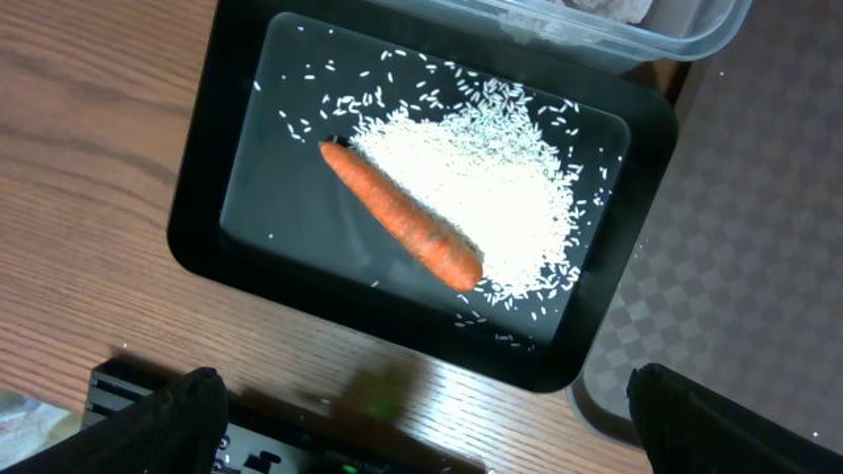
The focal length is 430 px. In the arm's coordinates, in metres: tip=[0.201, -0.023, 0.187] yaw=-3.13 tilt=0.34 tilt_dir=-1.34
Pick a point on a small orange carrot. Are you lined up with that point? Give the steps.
Small orange carrot: at (431, 242)
Going straight down, the gripper lands at: (443, 257)
Error right in the image: about -0.007 m
Error up in the image: about 0.009 m
Image right, in the arm's axes = (cos(yaw), sin(yaw)) = (cos(-3.13), sin(-3.13)) = (-1.000, -0.012)
Image up, in the arm's axes = (-sin(yaw), cos(yaw)) = (0.012, -1.000)
Move = error right * image right + error up * image up = -0.007 * (-1.000, -0.012) + 0.009 * (0.012, -1.000) = (0.007, -0.009) m
Target = tip + move = (0.201, -0.023) + (0.007, -0.009) = (0.208, -0.032) m
Distance to move = sqrt(0.007^2 + (-0.009)^2) = 0.011 m
Lined up (within 0.02 m)? 0.011 < 0.02, so yes
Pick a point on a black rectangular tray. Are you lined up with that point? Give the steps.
Black rectangular tray: at (246, 163)
Going straight down, the gripper lands at: (443, 257)
Error right in the image: about -0.137 m
Error up in the image: about 0.058 m
Image right, in the arm's axes = (cos(yaw), sin(yaw)) = (cos(-3.13), sin(-3.13)) = (-1.000, -0.012)
Image up, in the arm's axes = (-sin(yaw), cos(yaw)) = (0.012, -1.000)
Move = error right * image right + error up * image up = -0.137 * (-1.000, -0.012) + 0.058 * (0.012, -1.000) = (0.138, -0.056) m
Target = tip + move = (0.201, -0.023) + (0.138, -0.056) = (0.339, -0.079) m
Distance to move = sqrt(0.138^2 + (-0.056)^2) = 0.149 m
Lined up (within 0.02 m)? 0.149 >= 0.02, so no
